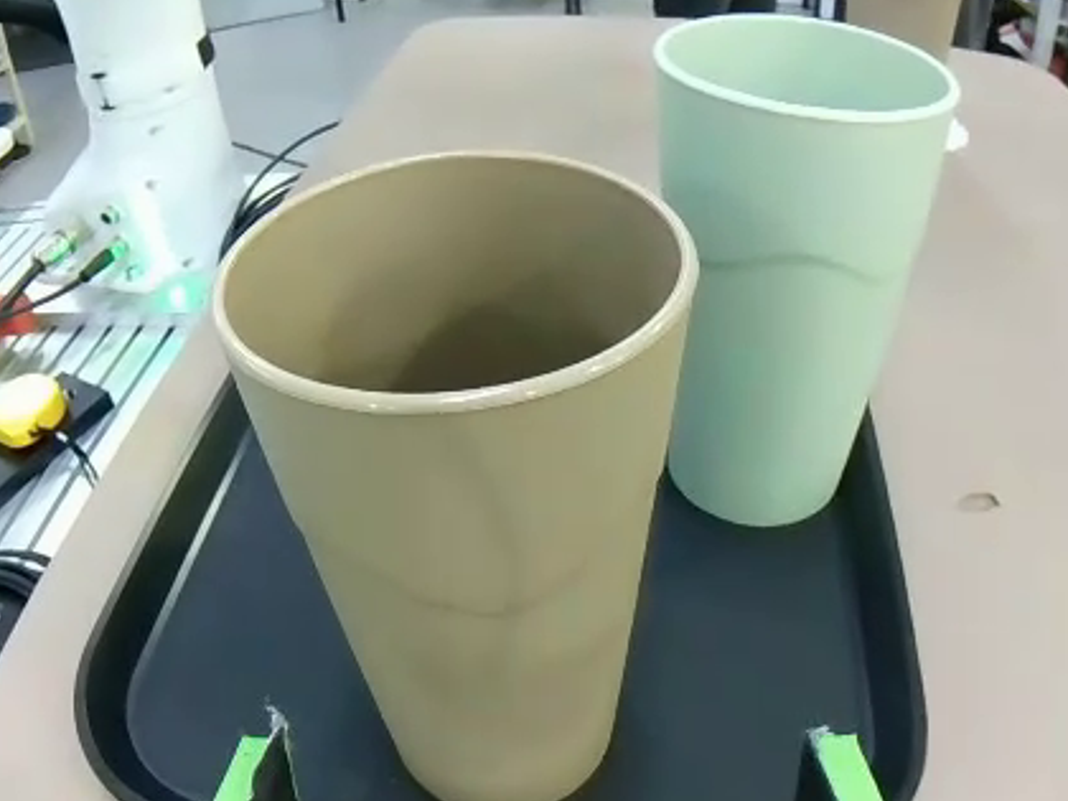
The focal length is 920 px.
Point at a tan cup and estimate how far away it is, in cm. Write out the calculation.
Pixel: (451, 329)
Edge pixels: (379, 709), (479, 154)
Size in the image = √((479 − 379)² + (709 − 154)²) = 564 px
Physical size ≈ 13.3 cm
Depth = focal length × physical size / size in the image = 920 × 13.3 / 564 = 21.7 cm
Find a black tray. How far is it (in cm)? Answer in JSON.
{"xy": [771, 634], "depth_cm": 28.9}
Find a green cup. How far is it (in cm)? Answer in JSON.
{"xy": [802, 125], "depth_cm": 20.3}
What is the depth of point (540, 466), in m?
0.14
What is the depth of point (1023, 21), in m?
2.42
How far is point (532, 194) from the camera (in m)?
0.19
